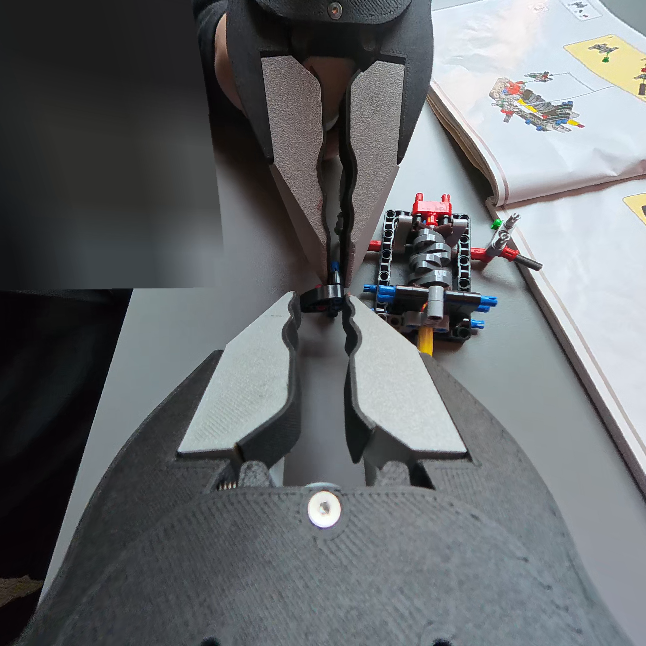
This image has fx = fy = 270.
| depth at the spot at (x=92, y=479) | 0.15 m |
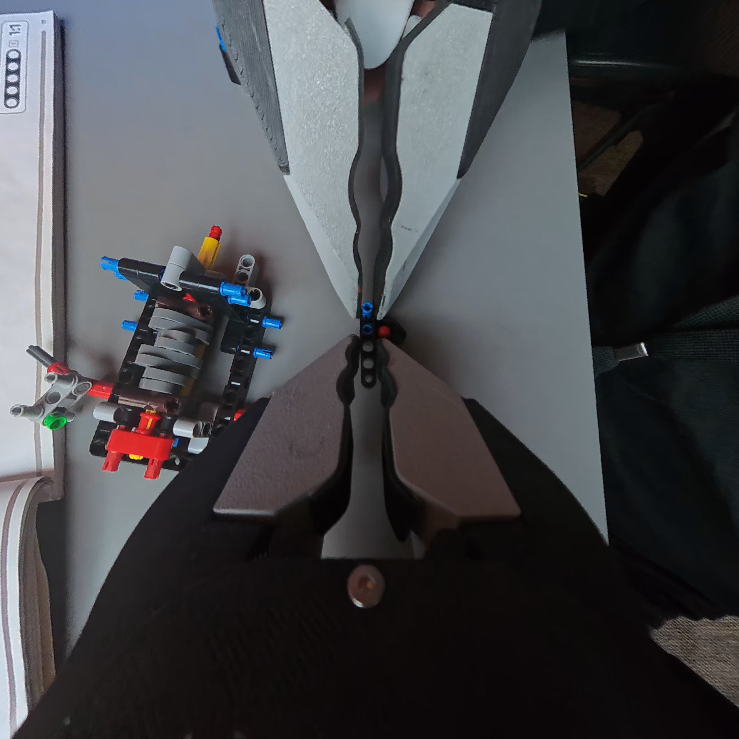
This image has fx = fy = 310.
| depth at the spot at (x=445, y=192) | 0.11 m |
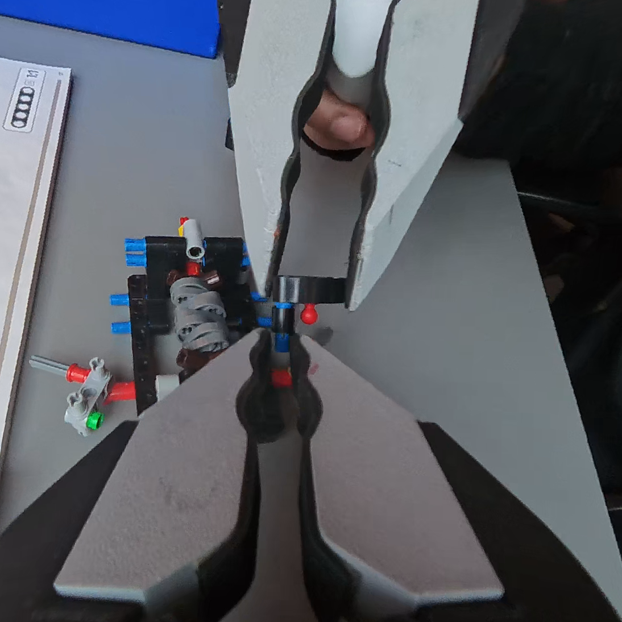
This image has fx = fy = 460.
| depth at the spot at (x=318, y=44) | 0.15 m |
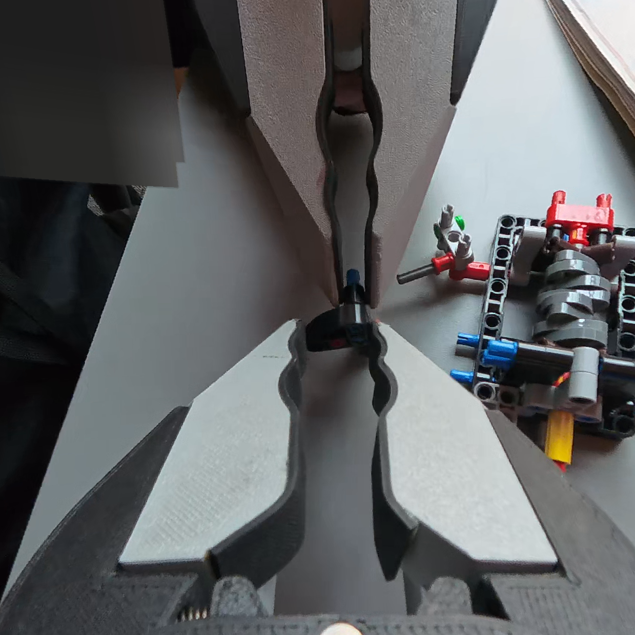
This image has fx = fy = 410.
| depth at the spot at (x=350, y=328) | 0.14 m |
